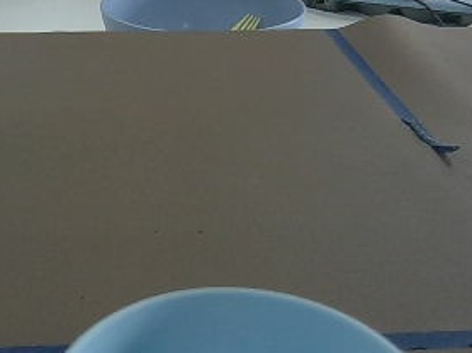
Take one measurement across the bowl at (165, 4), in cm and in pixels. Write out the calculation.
Real span ~ 19.7 cm
Opposite edges: (101, 5), (303, 5)
Span in pixels = 303 - 101 = 202 px
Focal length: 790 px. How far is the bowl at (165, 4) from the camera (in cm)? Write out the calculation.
Depth = focal length * real span / span in pixels = 790 * 19.7 / 202 = 77.0 cm
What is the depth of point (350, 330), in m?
0.185
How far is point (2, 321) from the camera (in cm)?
30.9
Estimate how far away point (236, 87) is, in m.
0.543
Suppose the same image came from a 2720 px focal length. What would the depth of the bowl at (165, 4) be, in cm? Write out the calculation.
Depth = focal length * real span / span in pixels = 2720 * 19.7 / 202 = 265.3 cm
